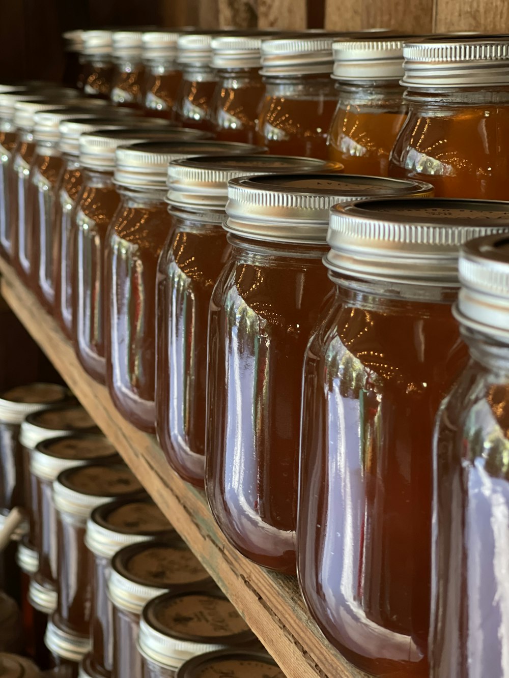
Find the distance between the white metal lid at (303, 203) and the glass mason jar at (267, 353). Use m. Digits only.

0.05

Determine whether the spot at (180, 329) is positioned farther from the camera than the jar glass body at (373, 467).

yep

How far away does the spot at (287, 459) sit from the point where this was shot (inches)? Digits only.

21

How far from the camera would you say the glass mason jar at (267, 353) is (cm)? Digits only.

53

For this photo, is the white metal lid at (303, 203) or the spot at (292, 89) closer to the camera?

white metal lid at (303, 203)

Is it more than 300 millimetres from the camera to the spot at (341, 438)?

yep

